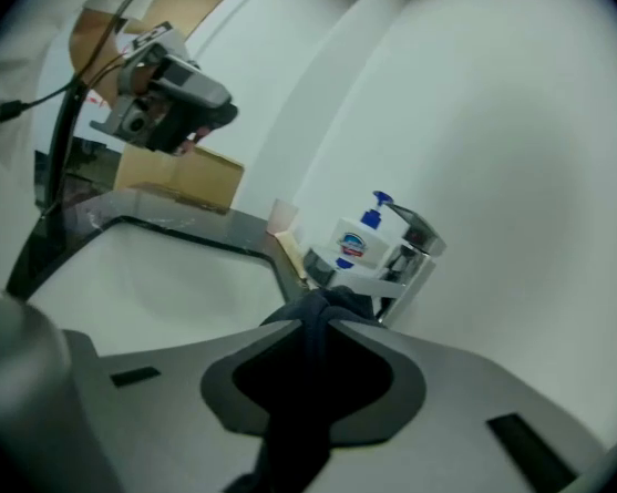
The distance separating the faucet at (414, 252) and point (361, 140) is roughly 39.7 cm.
The distance separating point (252, 151) and point (429, 289) is roughly 96.6 cm.
The distance separating point (462, 229) and point (233, 163) is roughly 92.4 cm.
The distance separating point (274, 297) and point (316, 130) is roughly 61.9 cm.
The depth of the faucet at (414, 252) is 15.8 cm.
